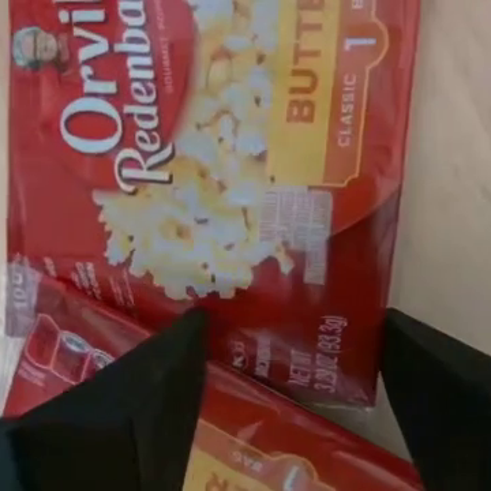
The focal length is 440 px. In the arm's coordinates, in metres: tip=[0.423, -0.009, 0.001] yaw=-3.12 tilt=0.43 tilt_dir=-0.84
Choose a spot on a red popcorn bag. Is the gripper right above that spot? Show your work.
Red popcorn bag: at (209, 111)
Going straight down, the gripper lands at: (298, 323)
Error right in the image ≈ -0.018 m
Error up in the image ≈ 0.049 m
Image right, in the arm's axes = (cos(yaw), sin(yaw)) = (cos(-3.12), sin(-3.12)) = (-1.000, -0.022)
Image up, in the arm's axes = (-sin(yaw), cos(yaw)) = (0.022, -1.000)
Move = error right × image right + error up × image up = -0.018 × (-1.000, -0.022) + 0.049 × (0.022, -1.000) = (0.019, -0.049) m
Target = tip + move = (0.423, -0.009) + (0.019, -0.049) = (0.442, -0.058) m
Distance to move = √(0.019² + (-0.049)²) = 0.053 m
Lined up (within 0.02 m)? 0.053 ≥ 0.02, so no
